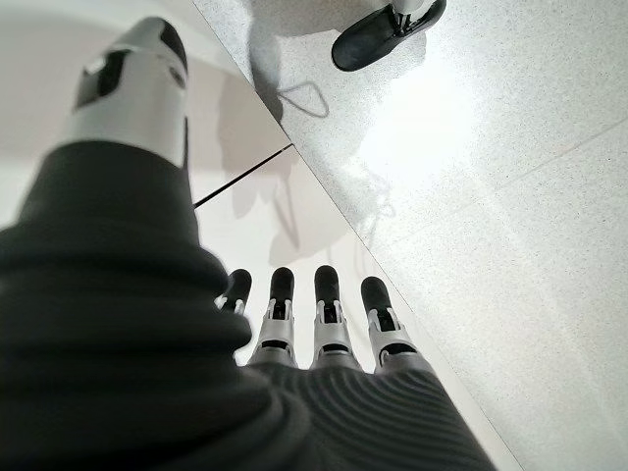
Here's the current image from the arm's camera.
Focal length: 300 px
the point at (448, 338) observed depth: 647 millimetres
deeper of the point at (533, 103) and the point at (254, 141): The point at (533, 103)
distance from camera to the point at (89, 57): 197 millimetres
